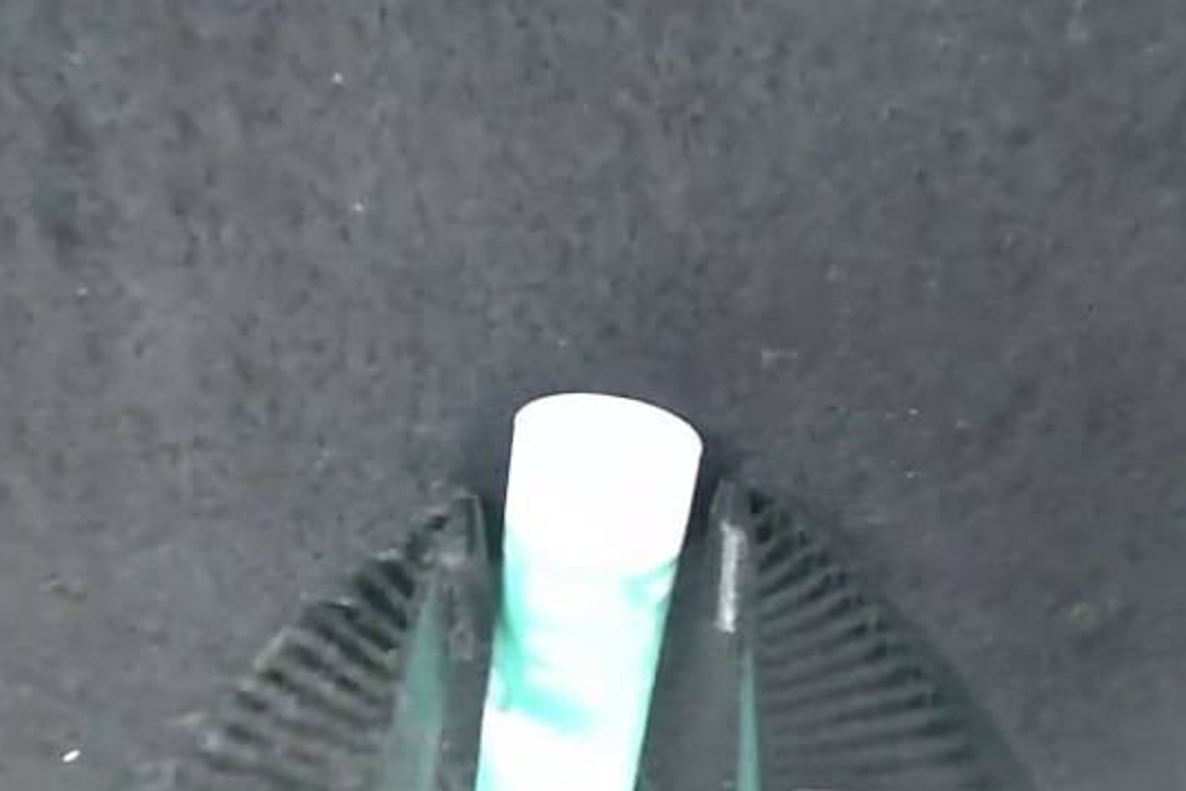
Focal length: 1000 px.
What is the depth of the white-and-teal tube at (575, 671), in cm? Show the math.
True size ≈ 2.0 cm
Edges: (492, 662), (653, 681)
Apparent size = √((653 − 492)² + (681 − 662)²) = 162 px
Depth = focal length × true size ÷ apparent size = 1000 × 2.0 ÷ 162 = 12.3 cm
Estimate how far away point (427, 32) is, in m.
0.105
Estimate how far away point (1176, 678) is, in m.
0.137
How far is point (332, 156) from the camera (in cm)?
10.9
